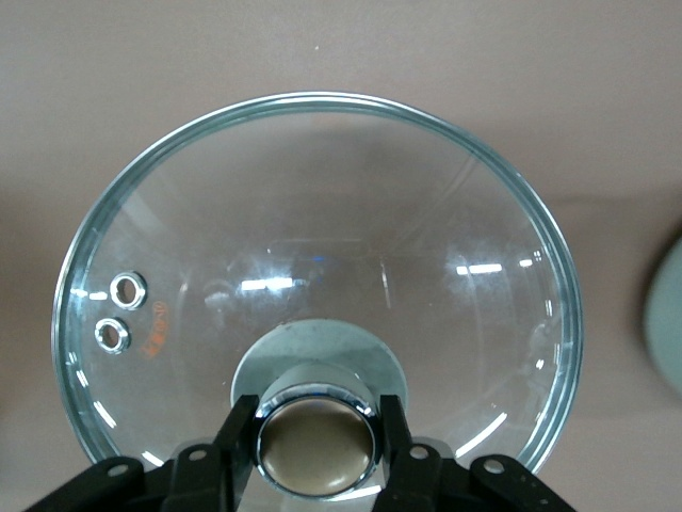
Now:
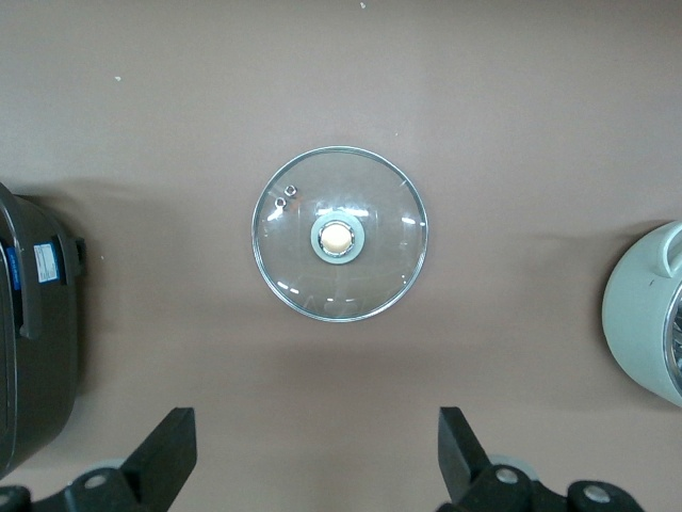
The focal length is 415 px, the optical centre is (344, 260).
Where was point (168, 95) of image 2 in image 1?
out of view
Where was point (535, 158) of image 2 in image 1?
[557, 70]
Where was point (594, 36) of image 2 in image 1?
out of view
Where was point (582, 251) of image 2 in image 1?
[623, 217]
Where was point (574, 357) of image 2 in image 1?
[596, 359]
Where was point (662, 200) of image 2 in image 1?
out of view
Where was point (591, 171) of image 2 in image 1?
[656, 84]
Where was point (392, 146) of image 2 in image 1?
[312, 71]
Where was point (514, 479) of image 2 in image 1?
on the gripper
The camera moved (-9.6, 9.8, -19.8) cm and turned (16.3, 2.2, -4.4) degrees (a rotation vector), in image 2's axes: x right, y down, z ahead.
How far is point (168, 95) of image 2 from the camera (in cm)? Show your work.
Same point in image 1: out of view, so can't triangulate
Estimated depth ≈ 55.2 cm
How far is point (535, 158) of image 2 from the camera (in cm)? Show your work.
Same point in image 1: (557, 70)
Lens distortion: small
Corrected for the turn = (557, 70) rotated by (-16.3, -2.2, 4.4) degrees = (530, 216)
Shift in y = 216 − 158 = 58 px
Pixels from centre = 216 − 260 = -44 px
Depth = (focal length × move down − pixels from centre × move ahead) / shift = (415 × 9.8 − (-44) × (-19.8)) / 58 = (4067 − 871.2) / 58 = 3195.8 / 58 = 55.1 cm
